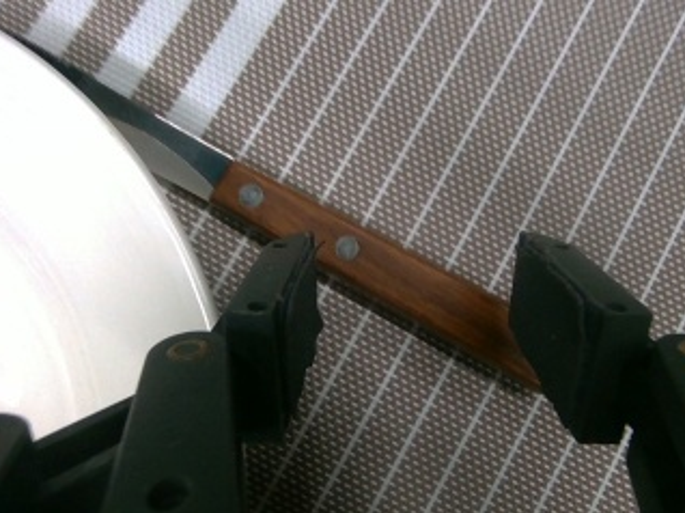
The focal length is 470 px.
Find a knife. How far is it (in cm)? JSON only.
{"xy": [427, 296], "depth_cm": 11.6}
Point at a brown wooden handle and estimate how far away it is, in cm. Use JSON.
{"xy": [397, 276], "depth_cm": 11.6}
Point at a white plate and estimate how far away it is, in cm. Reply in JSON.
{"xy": [63, 281], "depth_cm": 9.2}
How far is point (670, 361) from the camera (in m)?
0.067
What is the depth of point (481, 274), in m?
0.128
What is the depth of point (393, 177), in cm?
12.9
